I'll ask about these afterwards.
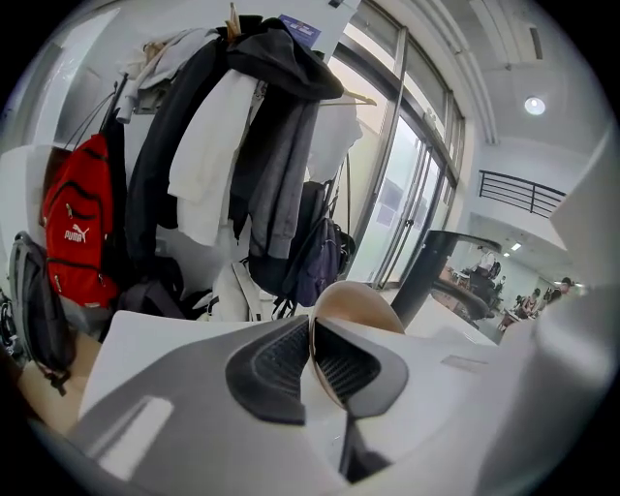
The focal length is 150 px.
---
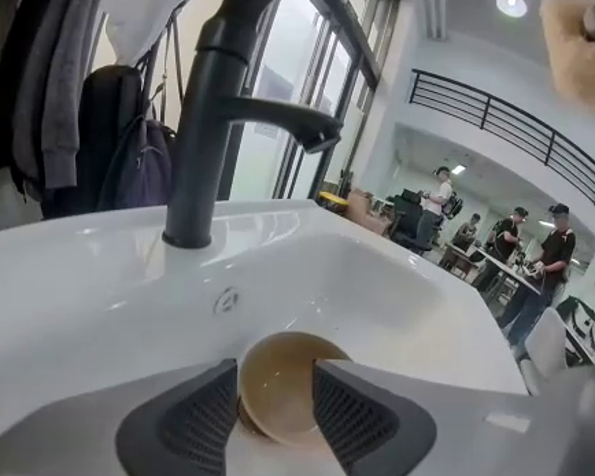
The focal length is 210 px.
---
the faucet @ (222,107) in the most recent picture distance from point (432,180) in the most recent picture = 5.97 m
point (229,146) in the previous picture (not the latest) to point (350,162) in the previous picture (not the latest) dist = 1.27 m
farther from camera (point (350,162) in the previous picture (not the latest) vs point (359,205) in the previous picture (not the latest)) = point (359,205) in the previous picture (not the latest)
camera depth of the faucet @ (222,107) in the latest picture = 0.13 m
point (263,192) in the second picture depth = 2.06 m
